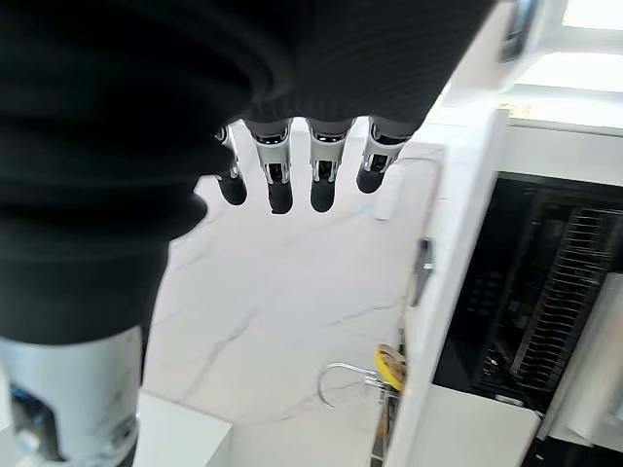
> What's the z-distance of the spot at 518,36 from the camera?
Depth: 0.683 m.
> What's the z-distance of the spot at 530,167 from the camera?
Depth: 0.677 m.
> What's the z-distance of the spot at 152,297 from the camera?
Depth: 0.082 m.
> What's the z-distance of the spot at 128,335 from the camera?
Depth: 0.071 m.
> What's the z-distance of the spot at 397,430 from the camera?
Depth: 0.849 m.
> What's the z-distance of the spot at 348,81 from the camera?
Depth: 0.076 m.
